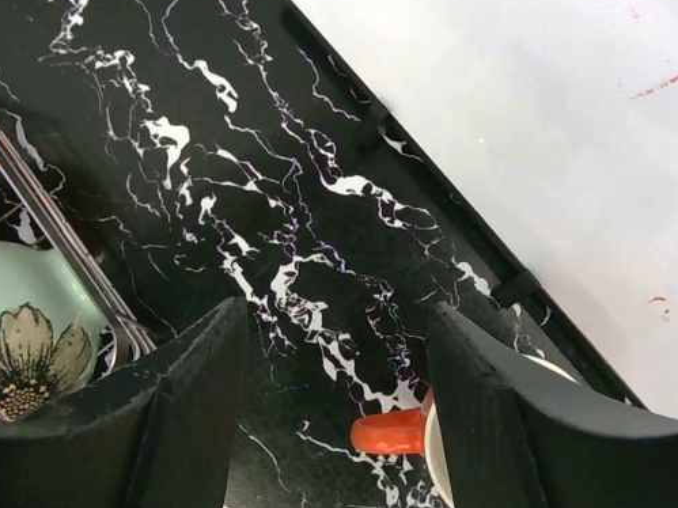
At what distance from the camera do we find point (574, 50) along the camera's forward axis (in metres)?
0.271

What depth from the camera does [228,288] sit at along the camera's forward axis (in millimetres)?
371

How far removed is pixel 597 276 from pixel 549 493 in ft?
0.878

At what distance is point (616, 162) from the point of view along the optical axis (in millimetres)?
277

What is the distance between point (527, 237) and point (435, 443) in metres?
0.142

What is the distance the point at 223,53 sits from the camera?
403 mm

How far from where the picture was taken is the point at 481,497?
0.322 ft

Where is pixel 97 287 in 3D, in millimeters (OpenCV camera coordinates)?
(-129, 18, 282)

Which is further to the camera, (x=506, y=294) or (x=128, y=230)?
(x=128, y=230)

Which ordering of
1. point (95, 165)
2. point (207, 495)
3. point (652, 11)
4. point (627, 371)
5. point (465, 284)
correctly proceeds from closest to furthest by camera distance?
point (207, 495)
point (652, 11)
point (627, 371)
point (465, 284)
point (95, 165)

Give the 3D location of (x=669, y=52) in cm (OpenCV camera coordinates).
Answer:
(15.5, -9.5, 24.6)

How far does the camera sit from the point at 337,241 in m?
0.372

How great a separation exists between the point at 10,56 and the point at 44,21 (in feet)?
0.128

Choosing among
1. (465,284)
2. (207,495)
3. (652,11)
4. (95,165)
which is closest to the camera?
(207,495)

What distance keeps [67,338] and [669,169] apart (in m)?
0.315

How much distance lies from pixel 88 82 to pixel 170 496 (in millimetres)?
402

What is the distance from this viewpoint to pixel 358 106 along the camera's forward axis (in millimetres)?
388

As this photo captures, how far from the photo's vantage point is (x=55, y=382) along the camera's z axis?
0.263 metres

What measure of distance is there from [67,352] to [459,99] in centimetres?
26.1

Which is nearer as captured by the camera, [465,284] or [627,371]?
[627,371]

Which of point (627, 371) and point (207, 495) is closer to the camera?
point (207, 495)

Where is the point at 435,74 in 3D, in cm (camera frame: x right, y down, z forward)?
(5.9, -11.0, 32.4)

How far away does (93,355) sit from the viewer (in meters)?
0.289
